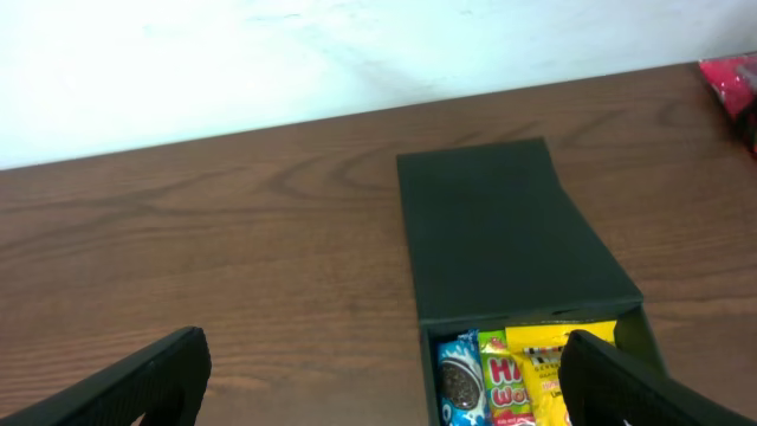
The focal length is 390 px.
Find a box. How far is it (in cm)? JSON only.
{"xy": [516, 266], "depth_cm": 38.4}
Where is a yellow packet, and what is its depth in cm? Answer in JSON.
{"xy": [537, 342], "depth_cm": 36.4}
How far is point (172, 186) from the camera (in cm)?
53.5
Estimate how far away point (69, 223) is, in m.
0.522
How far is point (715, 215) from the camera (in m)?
0.452
